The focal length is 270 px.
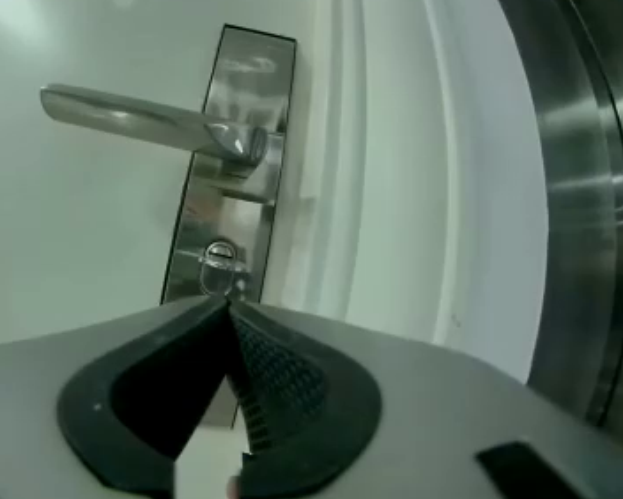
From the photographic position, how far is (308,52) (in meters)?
0.201

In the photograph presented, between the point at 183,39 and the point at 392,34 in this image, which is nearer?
the point at 183,39

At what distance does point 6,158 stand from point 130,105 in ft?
0.498

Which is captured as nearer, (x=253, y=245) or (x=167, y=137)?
(x=167, y=137)

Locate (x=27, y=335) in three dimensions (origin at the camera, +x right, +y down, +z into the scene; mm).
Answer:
(-212, 89, 142)

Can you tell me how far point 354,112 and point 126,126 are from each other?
6.33 inches

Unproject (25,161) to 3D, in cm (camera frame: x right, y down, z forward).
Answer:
(-22.5, -5.4, 12.6)

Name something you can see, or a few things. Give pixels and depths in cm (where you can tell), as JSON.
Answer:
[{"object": "steel lock plate", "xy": [236, 161]}, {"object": "small key", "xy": [216, 255], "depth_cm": 18.2}]

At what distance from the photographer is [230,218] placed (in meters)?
0.183

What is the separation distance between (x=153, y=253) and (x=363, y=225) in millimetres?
151

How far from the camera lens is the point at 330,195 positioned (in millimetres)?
190

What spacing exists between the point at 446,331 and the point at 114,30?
369 millimetres

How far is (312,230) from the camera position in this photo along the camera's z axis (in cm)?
19.3

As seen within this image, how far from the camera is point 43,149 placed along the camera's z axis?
131 mm

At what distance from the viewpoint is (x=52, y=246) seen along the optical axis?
0.474ft

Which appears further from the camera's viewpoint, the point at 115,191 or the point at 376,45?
the point at 376,45

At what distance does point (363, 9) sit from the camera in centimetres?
18.4

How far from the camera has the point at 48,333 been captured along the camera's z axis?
0.149 m
